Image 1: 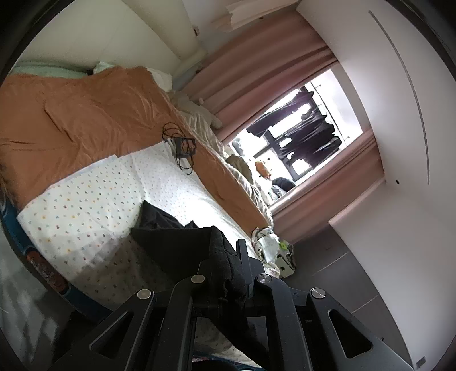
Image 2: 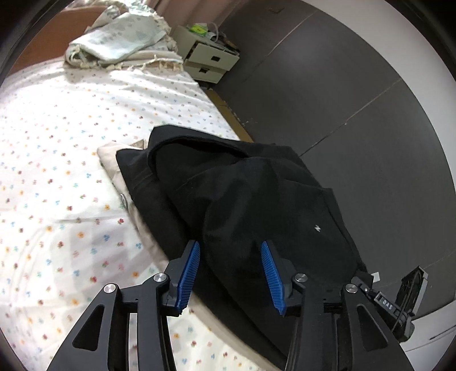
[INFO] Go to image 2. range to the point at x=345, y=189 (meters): 0.89
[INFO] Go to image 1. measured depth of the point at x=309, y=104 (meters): 2.04
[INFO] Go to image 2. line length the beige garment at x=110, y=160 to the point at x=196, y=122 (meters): 0.19
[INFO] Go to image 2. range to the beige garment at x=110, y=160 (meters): 0.18
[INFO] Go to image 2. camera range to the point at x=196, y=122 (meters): 0.32
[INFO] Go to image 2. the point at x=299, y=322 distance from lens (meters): 0.05
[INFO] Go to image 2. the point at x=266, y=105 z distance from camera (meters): 1.06
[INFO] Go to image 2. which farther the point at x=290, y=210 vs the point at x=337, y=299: point at x=290, y=210
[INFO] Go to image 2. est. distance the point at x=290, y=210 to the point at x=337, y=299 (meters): 0.13
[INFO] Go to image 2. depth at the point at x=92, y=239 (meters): 0.14
